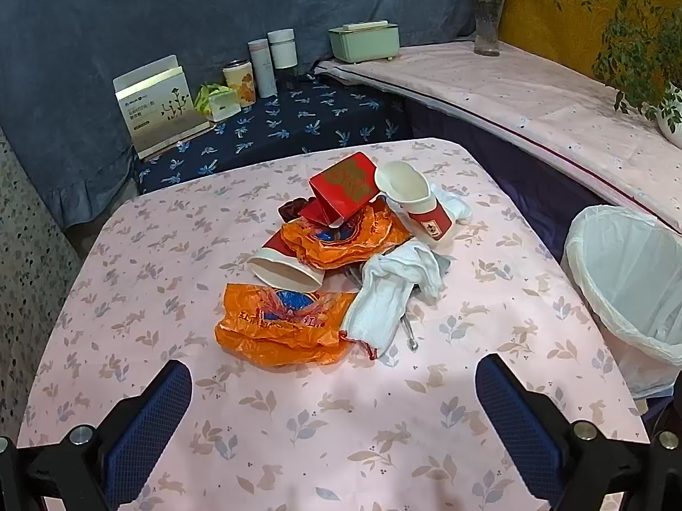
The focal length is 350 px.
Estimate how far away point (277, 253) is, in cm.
37.1
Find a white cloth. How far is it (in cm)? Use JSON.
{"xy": [390, 276], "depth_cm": 30.9}
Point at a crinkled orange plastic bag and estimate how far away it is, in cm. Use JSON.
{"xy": [274, 327], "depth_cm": 32.9}
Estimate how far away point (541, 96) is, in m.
0.666
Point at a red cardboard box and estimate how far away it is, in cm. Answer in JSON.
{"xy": [343, 187], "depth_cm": 35.5}
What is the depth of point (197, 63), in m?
0.880
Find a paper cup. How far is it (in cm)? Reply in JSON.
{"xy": [274, 263], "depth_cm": 37.1}
